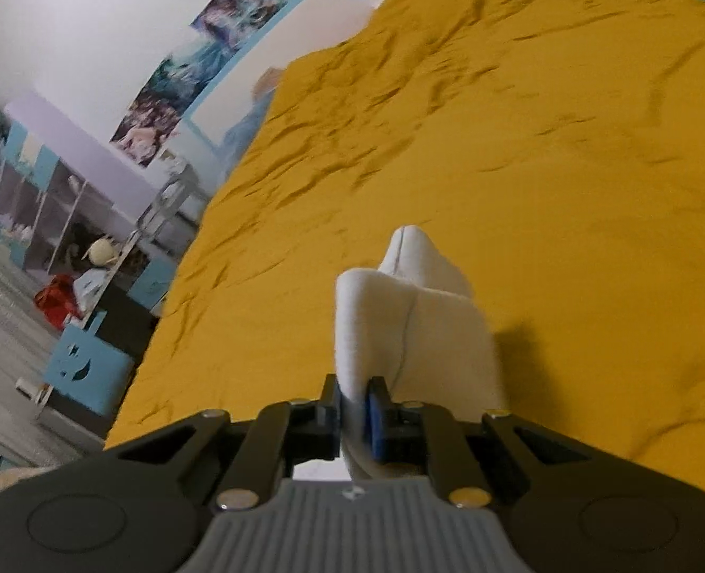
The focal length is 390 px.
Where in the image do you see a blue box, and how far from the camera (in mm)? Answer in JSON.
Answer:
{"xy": [91, 364], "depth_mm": 1708}

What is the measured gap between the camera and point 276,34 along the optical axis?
1440mm

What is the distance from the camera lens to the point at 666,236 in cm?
21.3

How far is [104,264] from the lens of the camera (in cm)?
186.2

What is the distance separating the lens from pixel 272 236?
870mm

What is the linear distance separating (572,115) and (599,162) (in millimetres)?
102

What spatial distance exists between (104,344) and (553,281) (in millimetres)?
2107

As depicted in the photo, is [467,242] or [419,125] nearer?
[467,242]

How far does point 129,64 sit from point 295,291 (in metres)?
1.817

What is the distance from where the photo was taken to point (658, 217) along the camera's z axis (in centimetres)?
22.5

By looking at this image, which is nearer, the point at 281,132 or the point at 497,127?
the point at 497,127

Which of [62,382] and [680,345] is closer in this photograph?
[680,345]

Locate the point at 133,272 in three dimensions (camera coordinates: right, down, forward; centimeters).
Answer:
(-123.7, -8.1, 198.5)

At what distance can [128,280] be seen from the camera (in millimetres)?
2016

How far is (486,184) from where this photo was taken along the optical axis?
0.406m

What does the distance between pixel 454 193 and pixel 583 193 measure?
0.554ft

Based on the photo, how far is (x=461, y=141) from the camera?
1.646ft

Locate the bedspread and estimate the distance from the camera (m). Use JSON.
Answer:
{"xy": [545, 148], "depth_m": 0.367}

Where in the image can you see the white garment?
(413,317)

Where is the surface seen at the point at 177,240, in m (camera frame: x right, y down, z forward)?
(-0.884, -0.233, 1.839)
